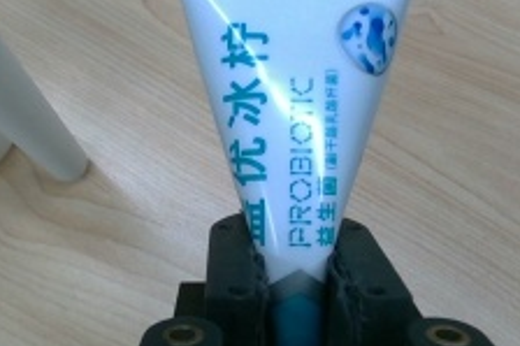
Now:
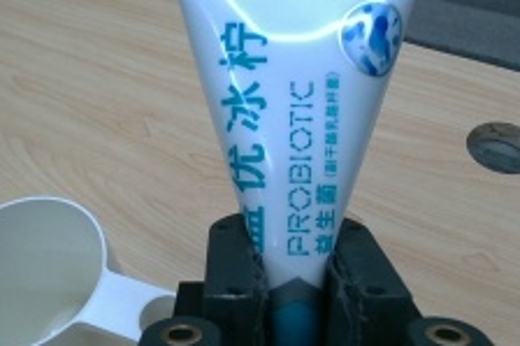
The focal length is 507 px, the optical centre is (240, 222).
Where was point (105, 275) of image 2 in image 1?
out of view
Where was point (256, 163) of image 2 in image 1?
moved
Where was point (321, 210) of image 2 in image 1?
moved
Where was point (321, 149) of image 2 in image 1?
moved
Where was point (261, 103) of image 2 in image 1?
moved
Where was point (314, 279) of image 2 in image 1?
moved
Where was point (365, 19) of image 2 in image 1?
moved
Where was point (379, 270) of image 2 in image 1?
on the gripper
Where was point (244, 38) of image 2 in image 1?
moved
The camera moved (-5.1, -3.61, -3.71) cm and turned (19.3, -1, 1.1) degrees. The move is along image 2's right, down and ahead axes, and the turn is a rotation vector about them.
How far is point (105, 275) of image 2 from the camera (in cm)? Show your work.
Same point in image 1: out of view, so can't triangulate
Depth by eye ≈ 19.9 cm
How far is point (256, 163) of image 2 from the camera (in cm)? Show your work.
Same point in image 1: it moved, so can't triangulate
Depth by eye ≈ 7.9 cm
